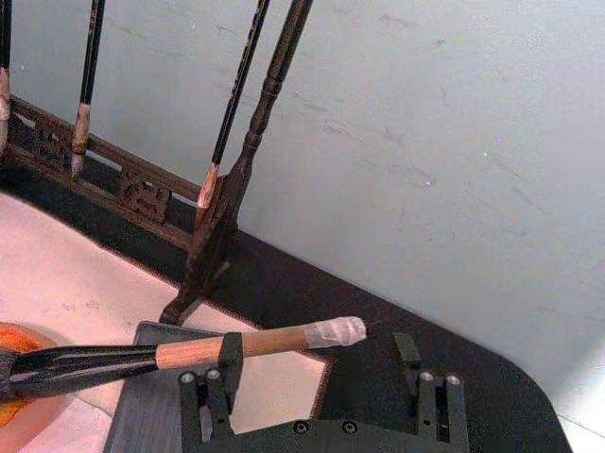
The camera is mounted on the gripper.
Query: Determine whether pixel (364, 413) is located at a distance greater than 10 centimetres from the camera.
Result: Yes
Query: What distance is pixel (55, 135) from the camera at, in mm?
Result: 319 millimetres
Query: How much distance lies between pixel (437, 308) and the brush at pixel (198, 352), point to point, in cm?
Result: 34.4 centimetres
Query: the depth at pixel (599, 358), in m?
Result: 0.428 metres
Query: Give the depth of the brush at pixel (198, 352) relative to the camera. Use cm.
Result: 20.1 centimetres
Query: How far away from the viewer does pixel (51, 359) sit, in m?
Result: 0.192 metres
